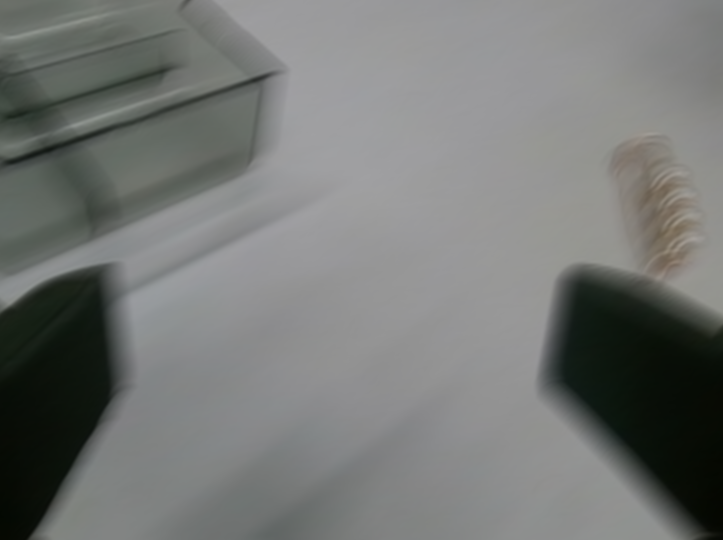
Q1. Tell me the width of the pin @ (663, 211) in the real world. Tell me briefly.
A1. Around 2.2 cm across.

